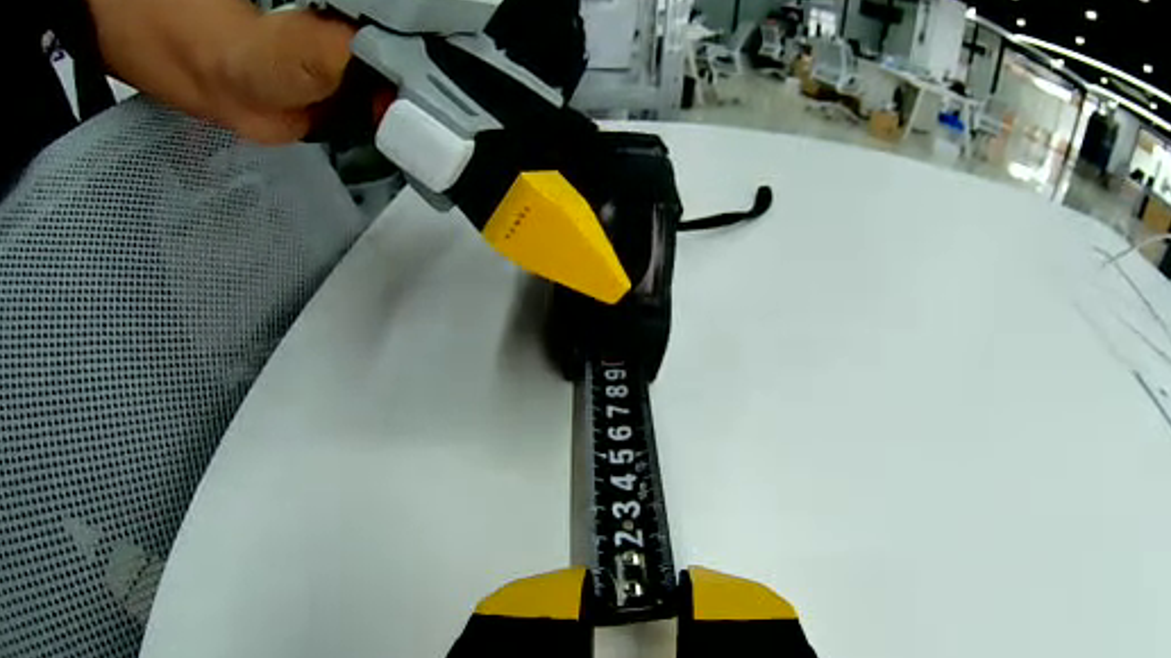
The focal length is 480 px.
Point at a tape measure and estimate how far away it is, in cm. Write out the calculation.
Position in the image: (618, 468)
Edges: (579, 493), (662, 483)
Span in the image = sqrt((662 - 579)^2 + (493 - 483)^2) = 84 px
Actual span: about 2.5 cm
Distance from the camera = focal length * actual span / span in the image = 480 * 2.5 / 84 = 14.3 cm
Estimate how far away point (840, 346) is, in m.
0.22
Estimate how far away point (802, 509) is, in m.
0.15
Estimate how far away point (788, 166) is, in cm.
42.8
